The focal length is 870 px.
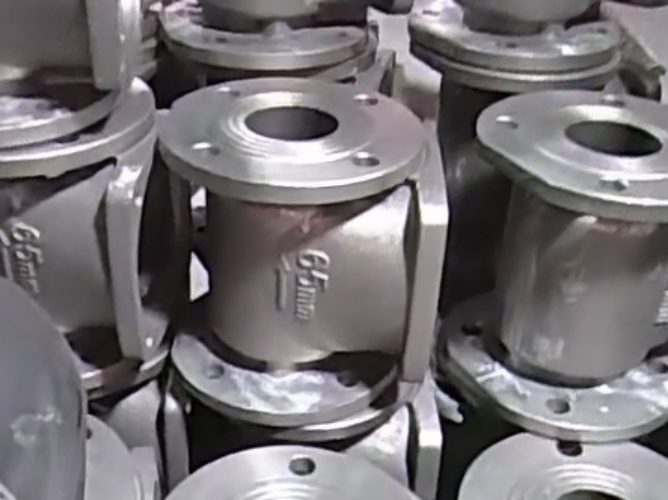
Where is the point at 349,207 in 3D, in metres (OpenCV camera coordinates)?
(0.010, -0.027, 0.555)

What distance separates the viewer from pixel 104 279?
576 mm

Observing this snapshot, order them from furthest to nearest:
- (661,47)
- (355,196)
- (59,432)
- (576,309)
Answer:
1. (661,47)
2. (576,309)
3. (355,196)
4. (59,432)

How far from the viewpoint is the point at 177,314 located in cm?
68.2

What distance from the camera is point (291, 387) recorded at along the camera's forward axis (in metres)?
0.630

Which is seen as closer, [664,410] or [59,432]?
[59,432]

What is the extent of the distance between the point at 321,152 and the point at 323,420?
0.195 m

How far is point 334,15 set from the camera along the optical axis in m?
0.691

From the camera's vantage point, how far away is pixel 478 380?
65.6 centimetres

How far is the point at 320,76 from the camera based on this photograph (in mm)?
671

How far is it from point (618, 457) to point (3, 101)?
1.582 ft

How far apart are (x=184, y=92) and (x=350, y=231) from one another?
17.1cm

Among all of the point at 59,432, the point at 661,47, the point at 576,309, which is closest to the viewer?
the point at 59,432

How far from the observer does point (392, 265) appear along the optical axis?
0.562 meters

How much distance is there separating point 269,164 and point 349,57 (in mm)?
195

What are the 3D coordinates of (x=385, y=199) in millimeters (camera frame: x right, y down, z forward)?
(33, -32, 558)

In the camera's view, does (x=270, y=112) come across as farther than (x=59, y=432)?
Yes

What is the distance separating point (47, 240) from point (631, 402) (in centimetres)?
42.6

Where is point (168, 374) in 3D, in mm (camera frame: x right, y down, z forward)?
(-131, 98, 681)

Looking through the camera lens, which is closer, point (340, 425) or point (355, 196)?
point (355, 196)

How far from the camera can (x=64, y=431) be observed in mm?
299

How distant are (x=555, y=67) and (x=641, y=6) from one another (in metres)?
0.121

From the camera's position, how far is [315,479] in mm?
576
